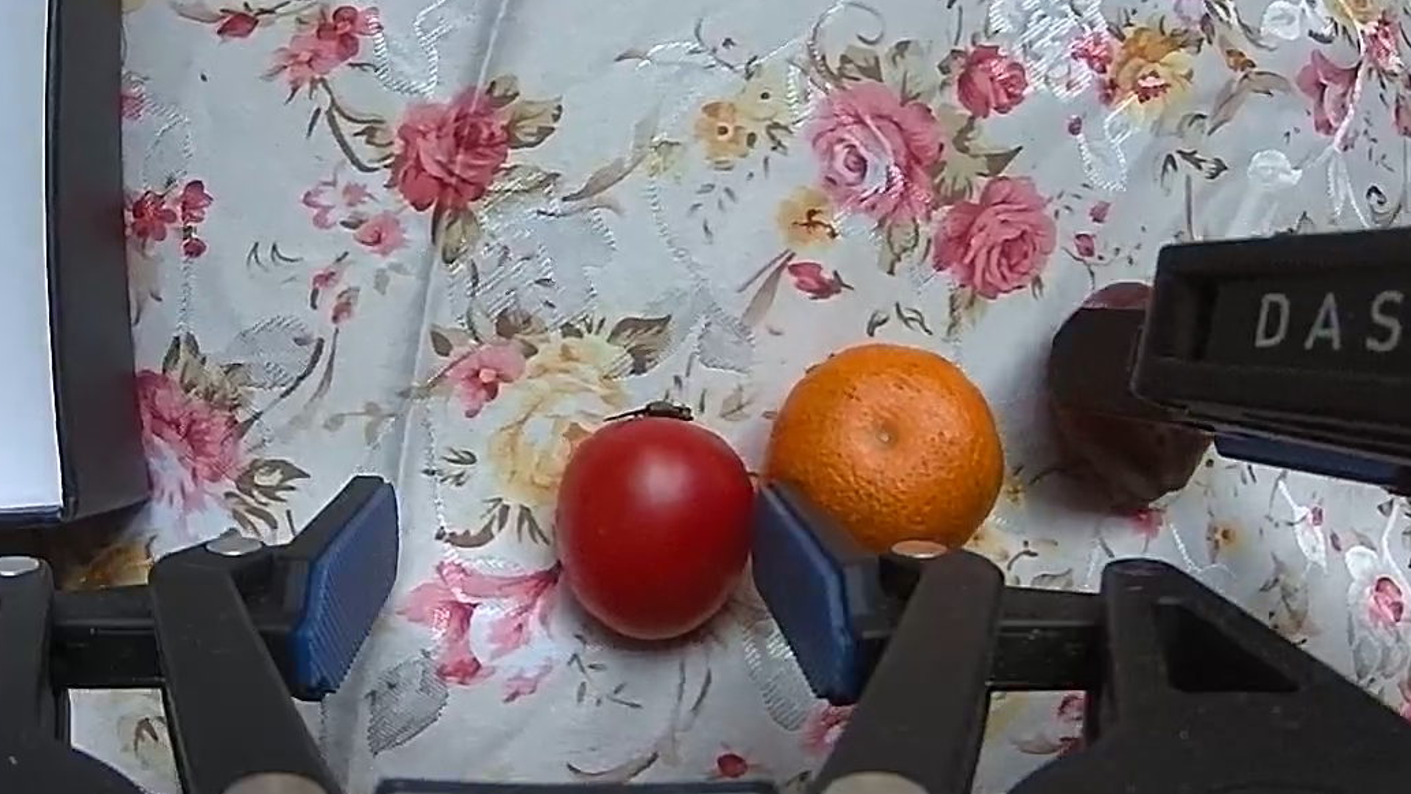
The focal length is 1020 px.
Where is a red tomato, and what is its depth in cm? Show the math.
Position in the image: (656, 528)
Opposite edges: (640, 642), (665, 416)
Size in pixels = √((665 − 640)² + (642 − 416)²) = 227 px
Actual size ≈ 3.6 cm
Depth = focal length × actual size / size in pixels = 1020 × 3.6 / 227 = 16.2 cm
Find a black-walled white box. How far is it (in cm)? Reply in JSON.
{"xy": [93, 56], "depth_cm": 15.7}
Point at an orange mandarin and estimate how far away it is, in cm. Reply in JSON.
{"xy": [885, 448], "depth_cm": 15.5}
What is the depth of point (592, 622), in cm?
16.7
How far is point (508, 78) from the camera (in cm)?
18.4
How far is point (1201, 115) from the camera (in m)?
0.199
